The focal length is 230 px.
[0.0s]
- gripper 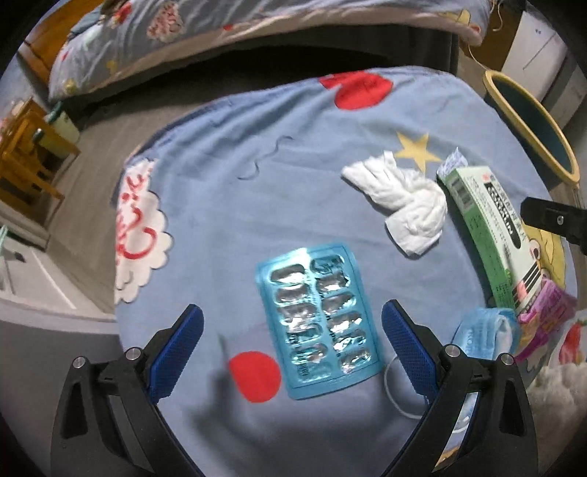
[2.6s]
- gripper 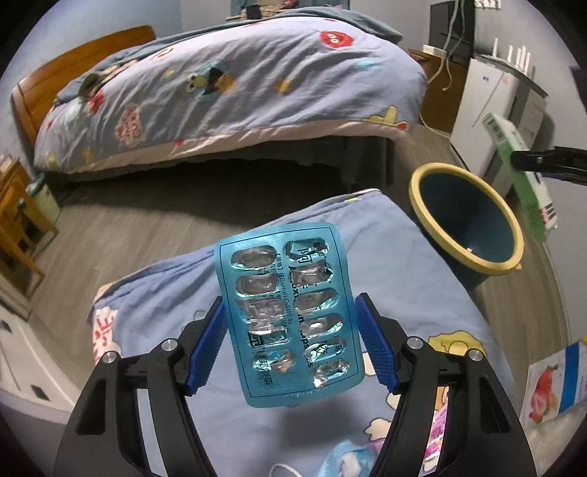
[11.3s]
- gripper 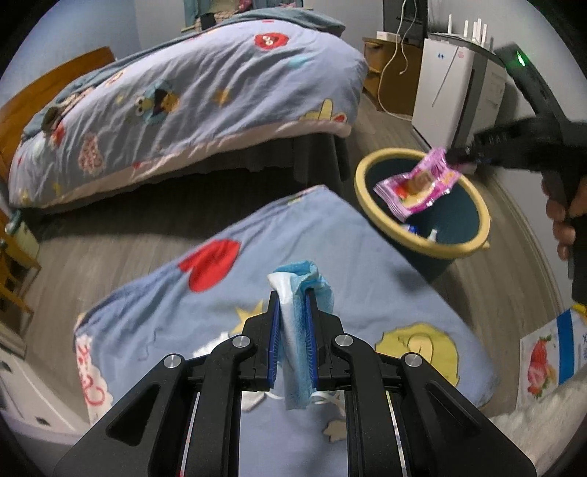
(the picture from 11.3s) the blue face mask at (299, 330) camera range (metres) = 0.101
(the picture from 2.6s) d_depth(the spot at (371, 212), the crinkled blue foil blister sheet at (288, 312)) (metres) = 0.222
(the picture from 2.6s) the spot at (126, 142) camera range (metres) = 0.553
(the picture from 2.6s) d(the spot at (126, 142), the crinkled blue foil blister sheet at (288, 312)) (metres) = 0.806
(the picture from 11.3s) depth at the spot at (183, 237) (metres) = 0.640
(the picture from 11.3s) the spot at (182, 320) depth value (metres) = 0.250
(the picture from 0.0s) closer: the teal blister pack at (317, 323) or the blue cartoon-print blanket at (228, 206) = teal blister pack
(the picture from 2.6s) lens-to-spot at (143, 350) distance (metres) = 0.212
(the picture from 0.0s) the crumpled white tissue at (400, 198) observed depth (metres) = 0.156
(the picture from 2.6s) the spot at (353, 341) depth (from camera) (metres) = 0.109
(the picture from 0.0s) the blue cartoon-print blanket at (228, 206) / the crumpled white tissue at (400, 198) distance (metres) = 0.137
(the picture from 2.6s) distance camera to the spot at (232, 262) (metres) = 0.111
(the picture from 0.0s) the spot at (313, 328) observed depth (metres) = 0.139
